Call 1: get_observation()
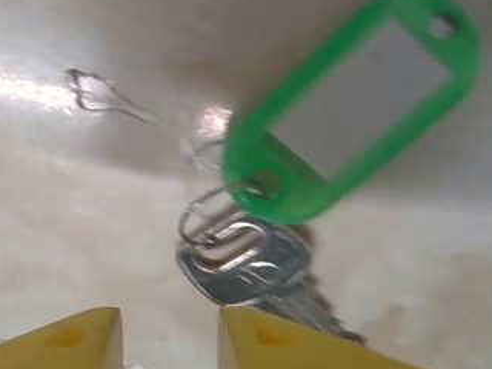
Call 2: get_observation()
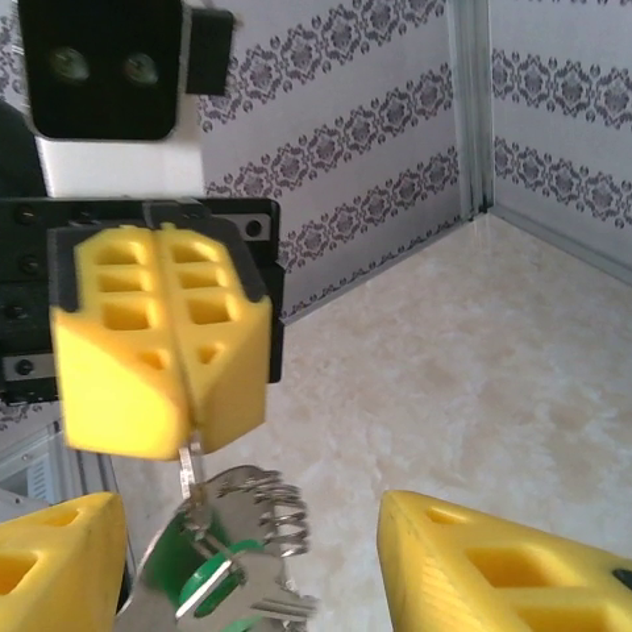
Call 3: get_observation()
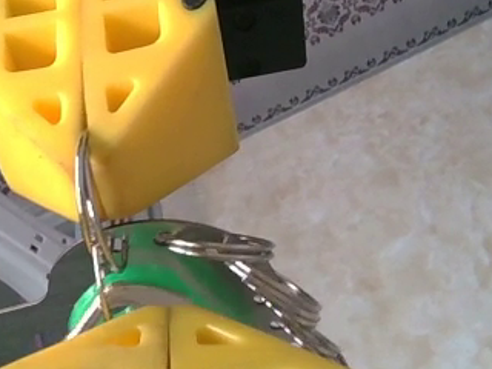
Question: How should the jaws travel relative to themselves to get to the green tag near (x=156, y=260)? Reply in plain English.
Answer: 0.1 in to the left, 0.1 in up and 0.5 in forward, gripper frame.

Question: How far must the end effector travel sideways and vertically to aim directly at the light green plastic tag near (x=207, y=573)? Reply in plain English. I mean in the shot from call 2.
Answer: Go 0.3 in to the left and 0.6 in down.

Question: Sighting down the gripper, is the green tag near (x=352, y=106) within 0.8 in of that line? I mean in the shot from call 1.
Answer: No

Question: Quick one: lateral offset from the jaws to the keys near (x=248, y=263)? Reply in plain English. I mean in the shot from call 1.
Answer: About 0.6 in to the right.

